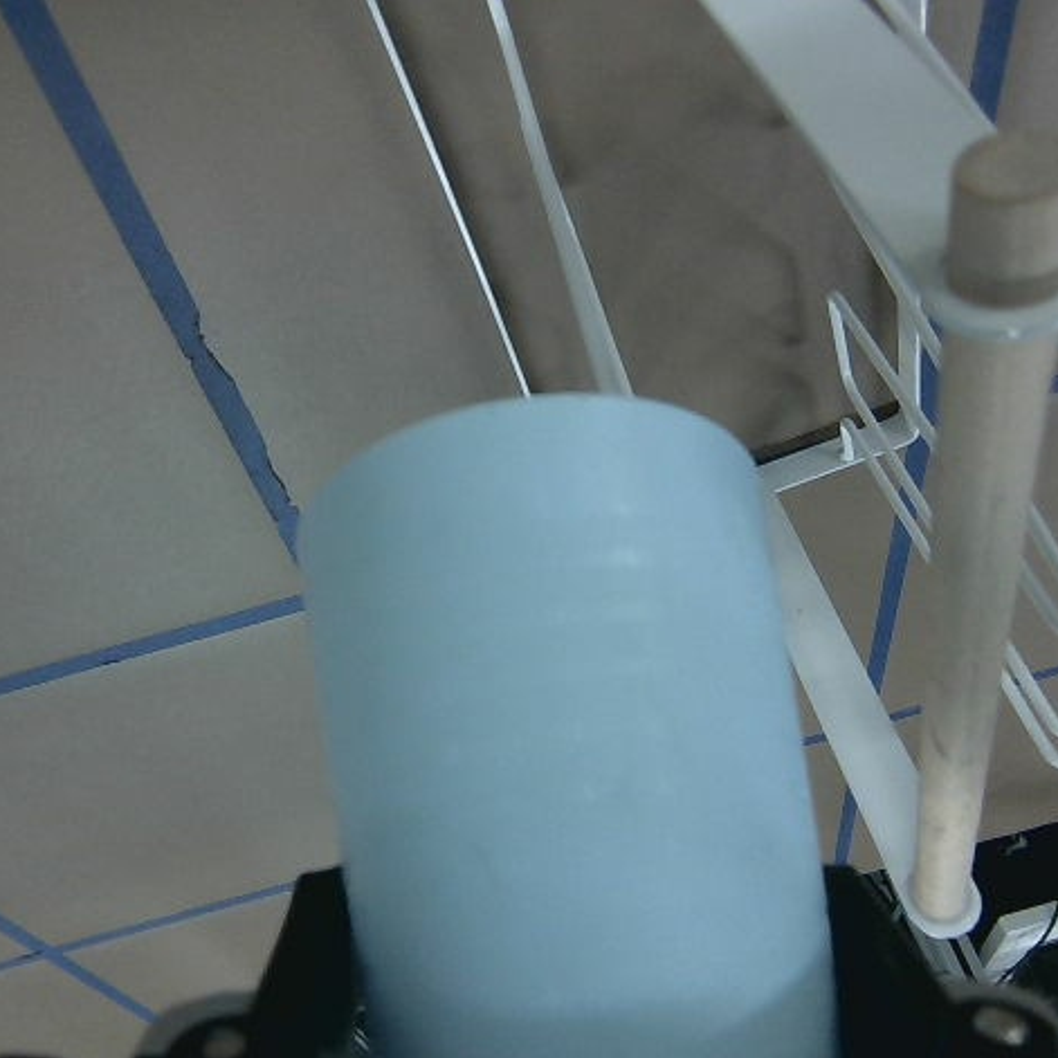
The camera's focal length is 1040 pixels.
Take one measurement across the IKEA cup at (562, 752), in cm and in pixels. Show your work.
Physical size ≈ 6.1 cm
Edge pixels: (335, 785), (797, 719)
Size in the image = sqrt((797 - 335)^2 + (785 - 719)^2) = 467 px
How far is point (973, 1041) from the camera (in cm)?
10.4
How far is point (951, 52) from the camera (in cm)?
28.6
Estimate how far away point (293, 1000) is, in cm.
11.7
